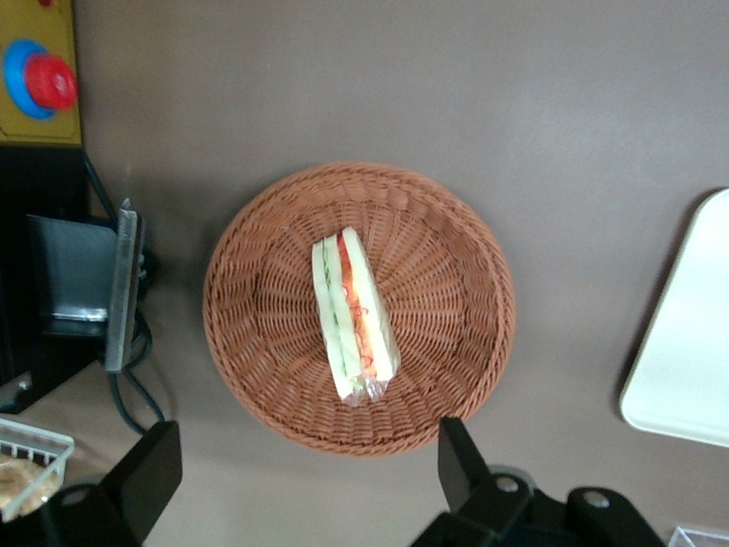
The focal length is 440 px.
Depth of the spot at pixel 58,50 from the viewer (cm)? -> 38.3 centimetres
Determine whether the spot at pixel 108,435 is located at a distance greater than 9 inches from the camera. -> yes
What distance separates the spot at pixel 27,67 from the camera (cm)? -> 34.2 centimetres
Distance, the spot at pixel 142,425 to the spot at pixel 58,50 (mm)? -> 398 millimetres
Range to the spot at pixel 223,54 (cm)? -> 40.8 centimetres
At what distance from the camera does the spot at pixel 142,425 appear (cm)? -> 52.3 centimetres
